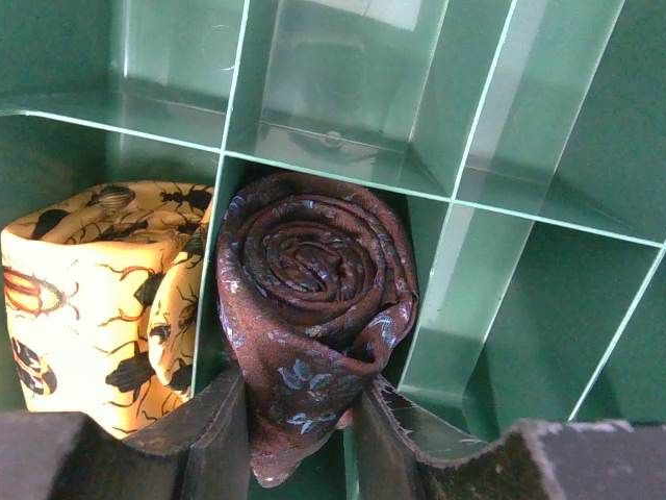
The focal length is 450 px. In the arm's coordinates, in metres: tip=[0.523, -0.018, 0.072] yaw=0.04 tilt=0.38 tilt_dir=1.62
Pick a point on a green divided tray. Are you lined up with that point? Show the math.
Green divided tray: at (532, 117)
Where the gripper would land: (304, 367)
Error right in the picture ≈ 0.087 m
Error up in the picture ≈ 0.074 m
Picture right, in the arm's axes = (cos(yaw), sin(yaw)) = (cos(0.04), sin(0.04)) = (0.999, 0.040)
Picture up, in the arm's axes = (-sin(yaw), cos(yaw)) = (-0.040, 0.999)
Move = error right × picture right + error up × picture up = 0.087 × (0.999, 0.040) + 0.074 × (-0.040, 0.999) = (0.084, 0.077) m
New position = tip + move = (0.523, -0.018) + (0.084, 0.077) = (0.607, 0.059) m
Length of the move = √(0.084² + 0.077²) = 0.114 m
Lined up (within 0.02 m)? 0.114 ≥ 0.02, so no
